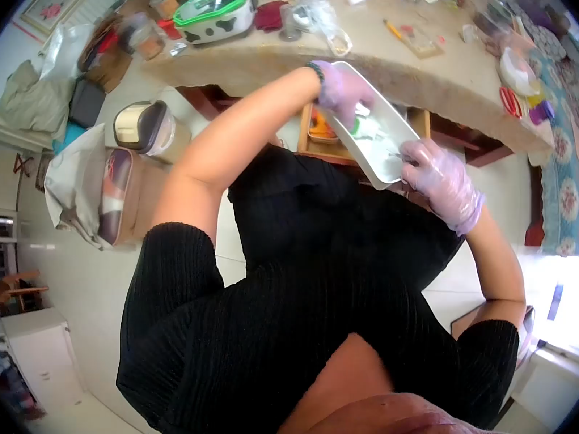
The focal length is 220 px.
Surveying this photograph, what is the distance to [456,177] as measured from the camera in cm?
22.1

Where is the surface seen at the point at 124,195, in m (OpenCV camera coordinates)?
(-0.554, -0.068, 0.597)

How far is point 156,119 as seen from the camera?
667 millimetres

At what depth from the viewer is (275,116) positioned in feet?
0.793

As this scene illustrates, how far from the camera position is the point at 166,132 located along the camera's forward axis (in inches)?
28.57

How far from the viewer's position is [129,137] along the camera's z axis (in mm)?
625

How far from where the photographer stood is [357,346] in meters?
0.180

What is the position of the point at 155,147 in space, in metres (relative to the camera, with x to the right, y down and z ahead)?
(-0.503, -0.256, 0.698)

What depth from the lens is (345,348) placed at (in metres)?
0.176

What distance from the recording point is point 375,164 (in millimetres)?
353

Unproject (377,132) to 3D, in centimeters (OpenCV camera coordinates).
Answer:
(15.0, -14.5, 34.3)

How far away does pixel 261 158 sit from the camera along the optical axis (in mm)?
414
